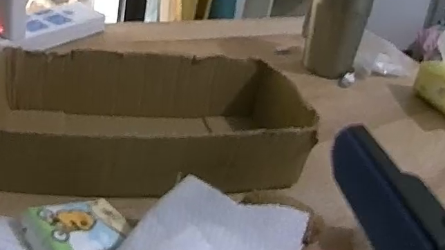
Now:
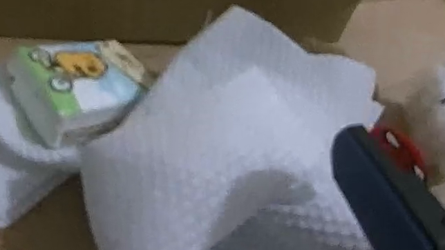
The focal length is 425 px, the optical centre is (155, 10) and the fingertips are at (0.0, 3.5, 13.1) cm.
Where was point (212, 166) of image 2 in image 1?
out of view
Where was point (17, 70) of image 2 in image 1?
[28, 223]
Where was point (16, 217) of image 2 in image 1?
out of view
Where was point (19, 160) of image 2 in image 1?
out of view
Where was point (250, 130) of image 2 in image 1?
out of view
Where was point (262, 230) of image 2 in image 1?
out of view
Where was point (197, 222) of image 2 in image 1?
out of view
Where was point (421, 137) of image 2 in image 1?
out of view
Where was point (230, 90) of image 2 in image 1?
[173, 242]
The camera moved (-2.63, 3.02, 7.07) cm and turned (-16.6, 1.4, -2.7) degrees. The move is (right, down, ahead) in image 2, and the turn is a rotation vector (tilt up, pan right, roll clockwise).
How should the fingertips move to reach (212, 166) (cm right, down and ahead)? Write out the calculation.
Same point in image 1: out of view, so can't triangulate
Estimated depth ≈ 12.3 cm
Right of the camera ≈ 1.7 cm
Down from the camera ≈ 4.8 cm
From the fingertips = (right, down, depth) - fingertips = (1.7, 4.8, 12.3) - (0.0, 3.5, 13.1) = (1.7, 1.3, -0.8) cm
Between the fingers? maybe
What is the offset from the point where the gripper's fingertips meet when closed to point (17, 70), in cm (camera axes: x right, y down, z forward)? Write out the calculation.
Same point in image 1: (28, 223)
Lens distortion: too large to triangulate
Estimated depth ≈ 18.2 cm
Right of the camera ≈ -6.2 cm
Down from the camera ≈ 2.7 cm
From the fingertips = (right, down, depth) - fingertips = (-6.2, 2.7, 18.2) - (0.0, 3.5, 13.1) = (-6.2, -0.8, 5.1) cm
Between the fingers? no
